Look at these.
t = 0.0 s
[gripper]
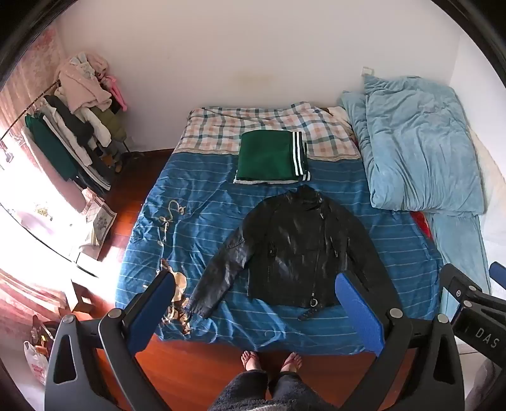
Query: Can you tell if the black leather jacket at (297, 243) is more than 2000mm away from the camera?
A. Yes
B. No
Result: B
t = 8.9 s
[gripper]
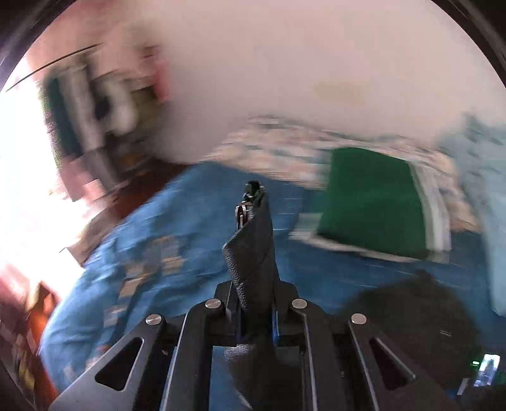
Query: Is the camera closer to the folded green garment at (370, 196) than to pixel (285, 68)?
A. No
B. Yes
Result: B
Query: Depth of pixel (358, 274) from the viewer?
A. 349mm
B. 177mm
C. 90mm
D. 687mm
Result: A
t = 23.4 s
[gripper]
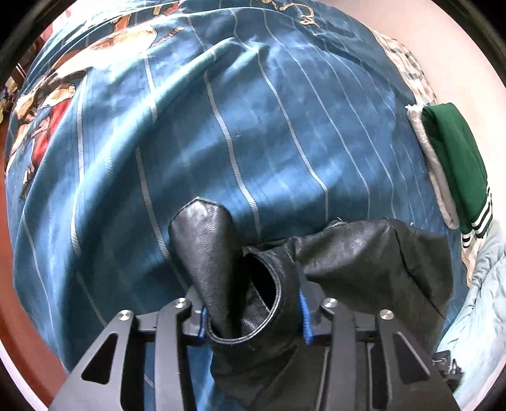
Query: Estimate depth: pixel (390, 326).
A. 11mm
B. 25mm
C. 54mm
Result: C
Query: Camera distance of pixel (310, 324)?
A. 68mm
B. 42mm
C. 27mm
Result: A
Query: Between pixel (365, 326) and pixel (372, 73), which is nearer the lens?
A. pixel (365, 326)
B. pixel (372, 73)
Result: A
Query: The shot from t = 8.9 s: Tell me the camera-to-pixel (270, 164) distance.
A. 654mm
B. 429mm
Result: A
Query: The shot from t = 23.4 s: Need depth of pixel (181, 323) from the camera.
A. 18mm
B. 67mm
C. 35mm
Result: B
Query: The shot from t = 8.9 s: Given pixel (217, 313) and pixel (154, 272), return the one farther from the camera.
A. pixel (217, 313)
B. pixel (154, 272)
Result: B
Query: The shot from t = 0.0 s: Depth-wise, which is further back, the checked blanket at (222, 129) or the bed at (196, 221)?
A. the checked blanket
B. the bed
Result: A
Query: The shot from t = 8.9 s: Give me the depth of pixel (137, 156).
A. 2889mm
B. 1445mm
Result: B
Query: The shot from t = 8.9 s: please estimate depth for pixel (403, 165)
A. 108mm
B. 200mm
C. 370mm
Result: C
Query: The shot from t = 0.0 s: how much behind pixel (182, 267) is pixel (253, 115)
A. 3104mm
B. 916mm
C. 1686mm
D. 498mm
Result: D
